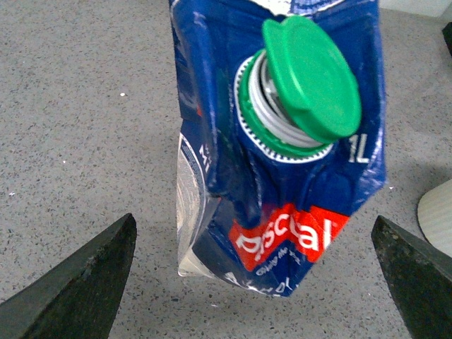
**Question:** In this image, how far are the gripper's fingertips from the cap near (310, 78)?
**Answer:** 0.058 m from the fingertips.

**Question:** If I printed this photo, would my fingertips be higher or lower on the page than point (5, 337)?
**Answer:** The fingertips are higher in the photo.

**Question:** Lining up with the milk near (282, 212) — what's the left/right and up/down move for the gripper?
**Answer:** Move 0.007 m right and 0.012 m up.

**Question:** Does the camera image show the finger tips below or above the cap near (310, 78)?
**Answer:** The finger tips appear below the cap near (310, 78) in the camera image.

